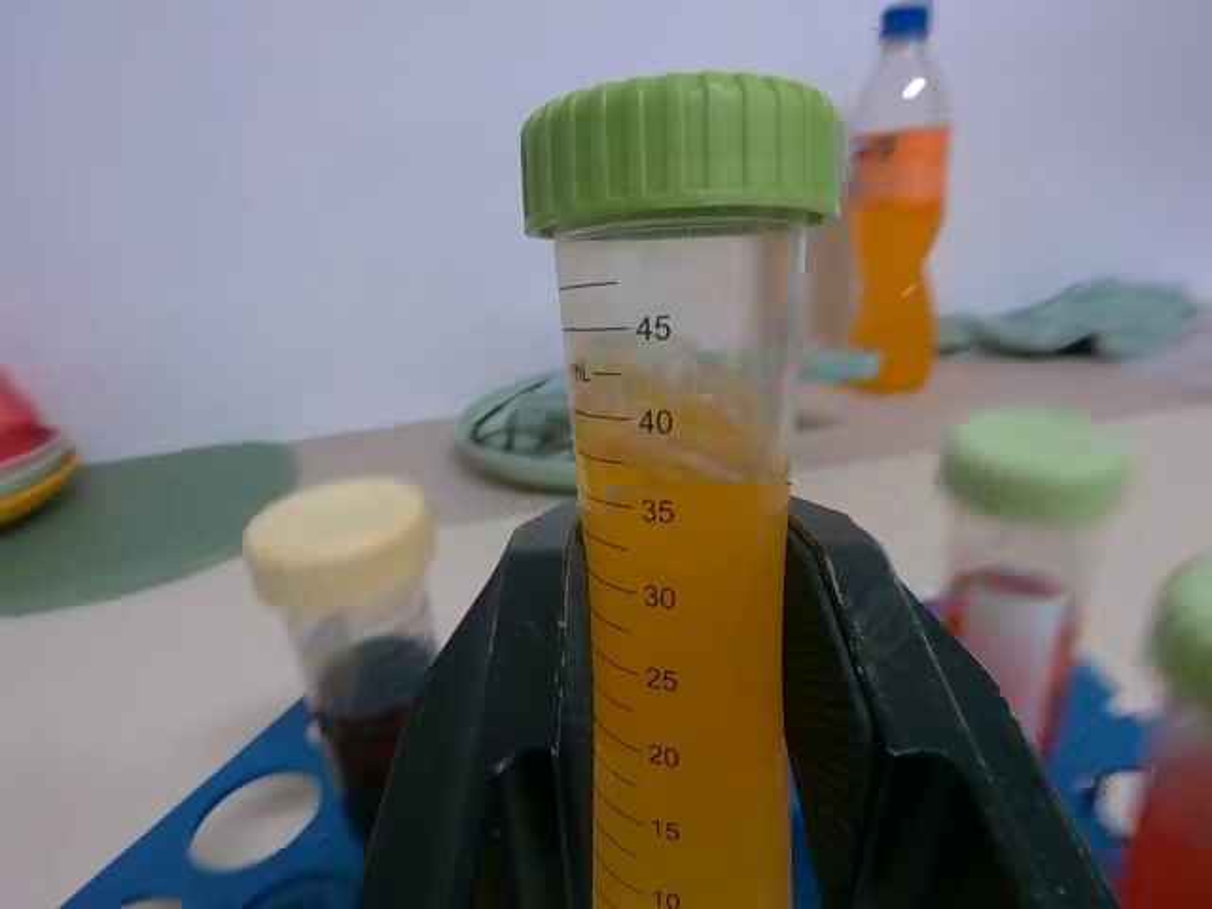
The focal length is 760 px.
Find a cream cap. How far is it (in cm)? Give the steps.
Location: (334, 548)
Edge pixels: (251, 569), (430, 521)
Apparent size = √((430 − 251)² + (569 − 521)²) = 185 px
Actual size ≈ 3.4 cm
Depth = focal length × actual size / apparent size = 760 × 3.4 / 185 = 14.0 cm
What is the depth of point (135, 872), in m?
0.161
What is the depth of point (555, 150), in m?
0.074
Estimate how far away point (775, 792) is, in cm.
9.1
